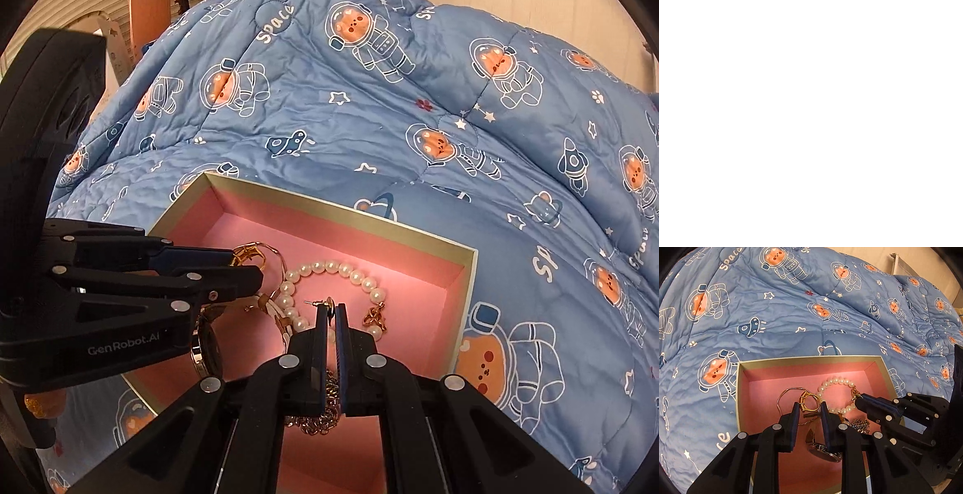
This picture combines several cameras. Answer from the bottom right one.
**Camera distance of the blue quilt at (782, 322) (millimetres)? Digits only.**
218

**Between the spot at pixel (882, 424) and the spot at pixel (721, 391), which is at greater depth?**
spot at pixel (721, 391)

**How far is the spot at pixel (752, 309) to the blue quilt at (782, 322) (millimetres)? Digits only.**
77

